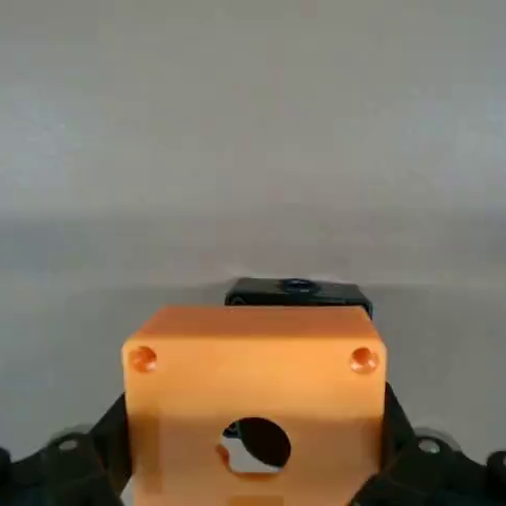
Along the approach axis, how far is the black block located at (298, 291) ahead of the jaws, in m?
~0.049 m.
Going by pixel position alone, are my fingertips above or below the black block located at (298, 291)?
Below.
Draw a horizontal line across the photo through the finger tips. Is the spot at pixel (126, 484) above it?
No.
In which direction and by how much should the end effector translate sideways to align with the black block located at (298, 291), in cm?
1.4 cm right.
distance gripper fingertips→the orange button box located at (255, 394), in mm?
~41 mm.
